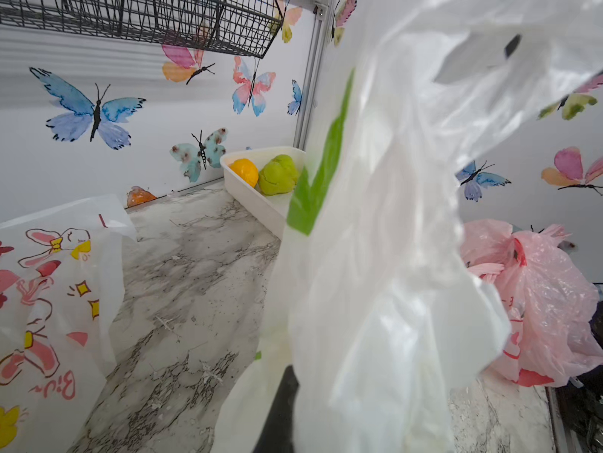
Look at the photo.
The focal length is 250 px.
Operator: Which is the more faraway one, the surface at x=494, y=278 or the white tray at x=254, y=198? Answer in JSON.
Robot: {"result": "white tray at x=254, y=198"}
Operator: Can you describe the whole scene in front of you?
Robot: A crumpled white plastic bag with a green mark fills much of the view, close to the camera, above a marble-patterned counter. A bag with rabbit drawings lies on the left, a pinkish plastic bag sits on the right, and a white container at the back holds an orange item and a yellow-green one. The white walls are decorated with colourful butterflies, and a black wire basket is at the top.
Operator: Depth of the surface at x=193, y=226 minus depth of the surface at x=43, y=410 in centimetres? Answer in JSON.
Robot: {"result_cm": 27.3}
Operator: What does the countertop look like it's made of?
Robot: It looks like marble or a marble-patterned surface, pale with grey veins.
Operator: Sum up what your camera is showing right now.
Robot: A white plastic bag is held up close over a marble-look counter with other bags and a white container, against walls covered in butterfly pictures.
